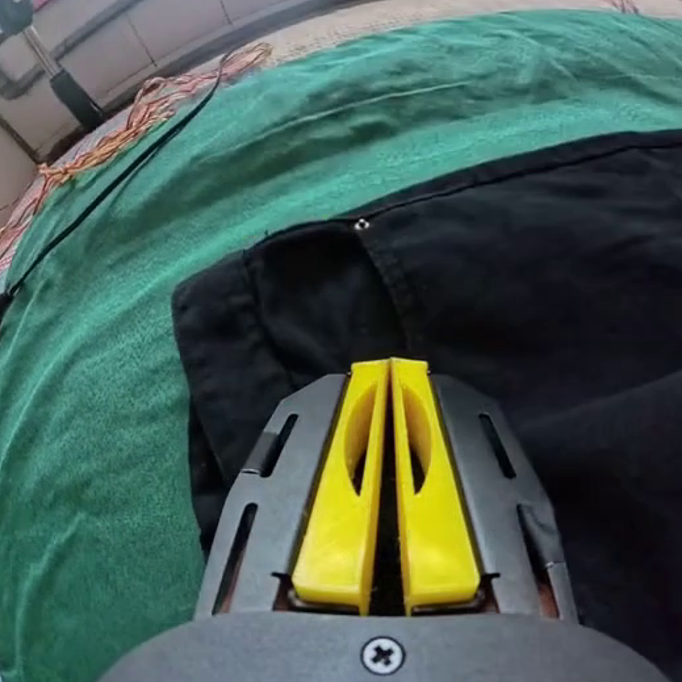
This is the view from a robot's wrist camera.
Operator: How far does the point at (325, 577) lie from the point of view of this shot?
Options: 0.089 meters | 0.061 meters
Robot: 0.061 meters
Operator: How far does the point at (536, 674) lie from the point of view of this shot?
Options: 0.035 meters | 0.014 meters | 0.008 meters | 0.022 meters
Robot: 0.035 meters
Operator: How far does the point at (272, 321) lie from the point of view of this shot?
Options: 0.329 meters | 0.790 meters | 0.510 meters | 0.212 meters
Robot: 0.212 meters
Operator: How far does the point at (534, 247) lie from the point of view of this shot?
Options: 0.706 meters | 0.095 meters | 0.362 meters | 0.185 meters
Robot: 0.185 meters
Operator: How far does the point at (306, 597) lie from the point of view of this shot?
Options: 0.059 meters | 0.098 meters | 0.035 meters | 0.021 meters
Robot: 0.059 meters
Operator: How far does the point at (142, 256) lie from the point of view of this shot?
Options: 0.324 meters | 0.205 meters | 0.082 meters | 0.129 meters
Robot: 0.324 meters
Operator: Depth to the point at (97, 130), please.
Options: 0.782 meters | 0.556 meters | 0.395 meters
Robot: 0.556 meters
